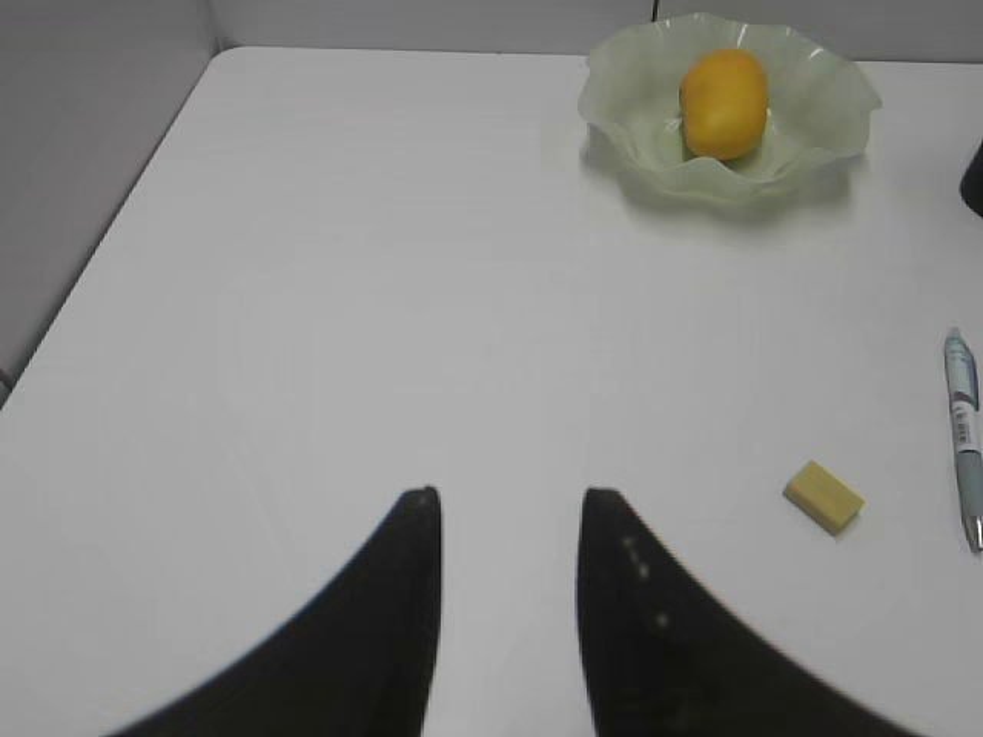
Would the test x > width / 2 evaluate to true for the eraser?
yes
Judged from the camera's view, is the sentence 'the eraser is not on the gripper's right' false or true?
false
